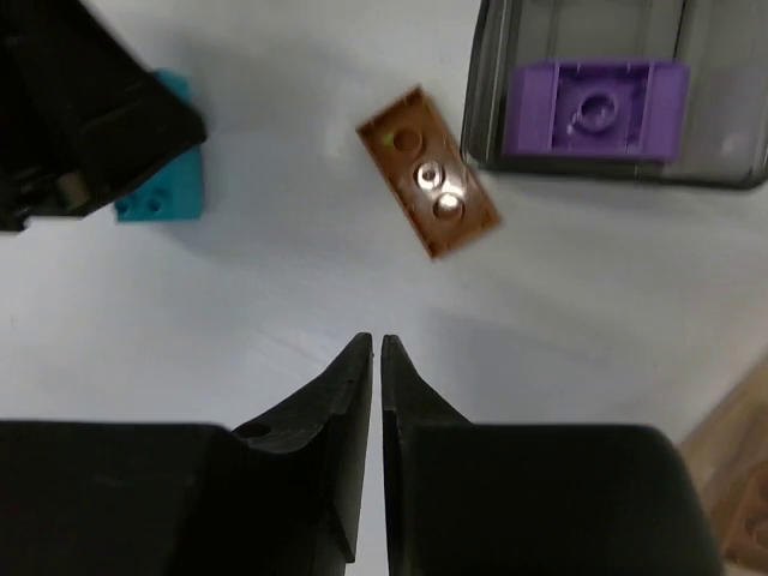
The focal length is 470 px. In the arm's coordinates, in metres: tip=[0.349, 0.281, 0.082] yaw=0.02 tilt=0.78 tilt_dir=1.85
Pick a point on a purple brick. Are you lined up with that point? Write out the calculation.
Purple brick: at (597, 108)
Where the gripper would land if lowered straight down: (418, 310)
Error right in the image ≈ 0.068 m
Error up in the image ≈ 0.079 m
Image right, in the arm's axes = (cos(yaw), sin(yaw)) = (cos(0.02), sin(0.02)) = (1.000, 0.020)
Image up, in the arm's axes = (-sin(yaw), cos(yaw)) = (-0.020, 1.000)
Move = error right * image right + error up * image up = 0.068 * (1.000, 0.020) + 0.079 * (-0.020, 1.000) = (0.066, 0.080) m
New position = tip + move = (0.349, 0.281) + (0.066, 0.080) = (0.415, 0.361) m
Distance to move = sqrt(0.066^2 + 0.080^2) = 0.104 m
Lined up (within 0.02 m)? 0.104 >= 0.02, so no
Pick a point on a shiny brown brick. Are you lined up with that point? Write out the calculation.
Shiny brown brick: at (429, 187)
Where the gripper would land if lowered straight down: (418, 310)
Error right in the image ≈ 0.005 m
Error up in the image ≈ 0.054 m
Image right, in the arm's axes = (cos(yaw), sin(yaw)) = (cos(0.02), sin(0.02)) = (1.000, 0.020)
Image up, in the arm's axes = (-sin(yaw), cos(yaw)) = (-0.020, 1.000)
Move = error right * image right + error up * image up = 0.005 * (1.000, 0.020) + 0.054 * (-0.020, 1.000) = (0.004, 0.054) m
New position = tip + move = (0.349, 0.281) + (0.004, 0.054) = (0.353, 0.335) m
Distance to move = sqrt(0.004^2 + 0.054^2) = 0.054 m
Lined up (within 0.02 m)? 0.054 >= 0.02, so no
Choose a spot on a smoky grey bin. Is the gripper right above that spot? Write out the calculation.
Smoky grey bin: at (480, 84)
Where the gripper would land if lowered straight down: (418, 310)
Error right in the image ≈ 0.025 m
Error up in the image ≈ 0.095 m
Image right, in the arm's axes = (cos(yaw), sin(yaw)) = (cos(0.02), sin(0.02)) = (1.000, 0.020)
Image up, in the arm's axes = (-sin(yaw), cos(yaw)) = (-0.020, 1.000)
Move = error right * image right + error up * image up = 0.025 * (1.000, 0.020) + 0.095 * (-0.020, 1.000) = (0.023, 0.096) m
New position = tip + move = (0.349, 0.281) + (0.023, 0.096) = (0.372, 0.377) m
Distance to move = sqrt(0.023^2 + 0.096^2) = 0.099 m
Lined up (within 0.02 m)? 0.099 >= 0.02, so no
